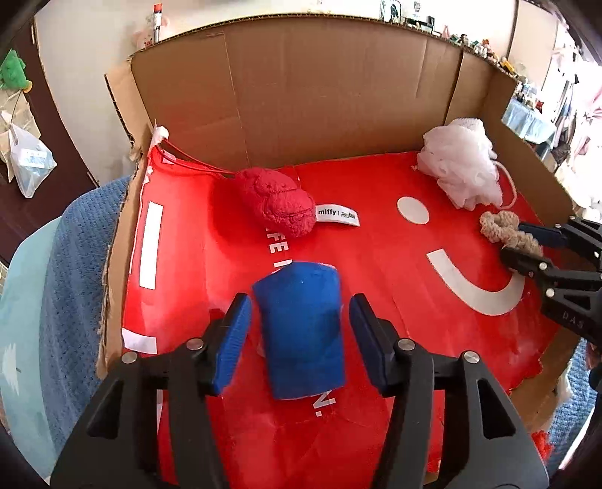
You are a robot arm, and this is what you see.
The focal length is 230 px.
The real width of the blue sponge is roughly 1.7 inches.
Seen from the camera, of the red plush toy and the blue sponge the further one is the red plush toy.
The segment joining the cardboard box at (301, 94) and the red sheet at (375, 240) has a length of 4.8 inches.
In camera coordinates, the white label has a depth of 6.4 inches.
